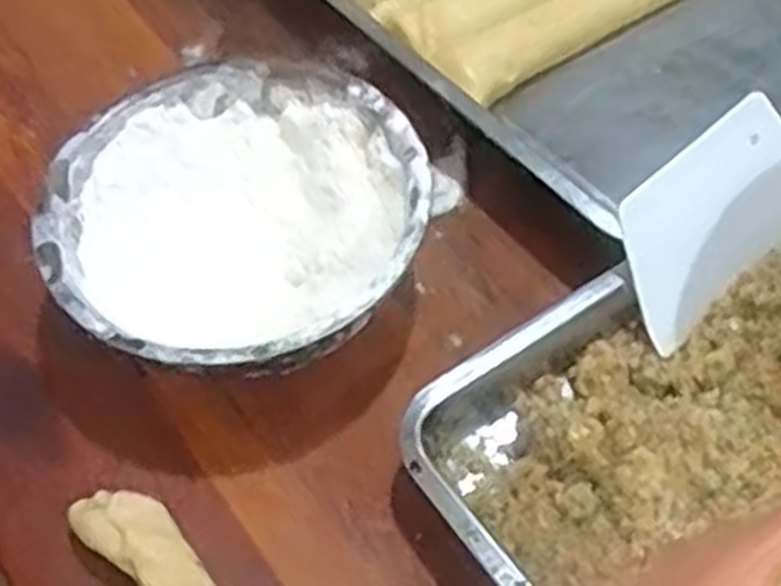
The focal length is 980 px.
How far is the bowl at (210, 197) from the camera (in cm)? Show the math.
Opposite edges: (33, 214), (433, 214)
True size ≈ 24.4 cm
Apparent size = 433 - 33 = 400 px
Distance from the camera = focal length * true size / apparent size = 980 * 24.4 / 400 = 59.8 cm
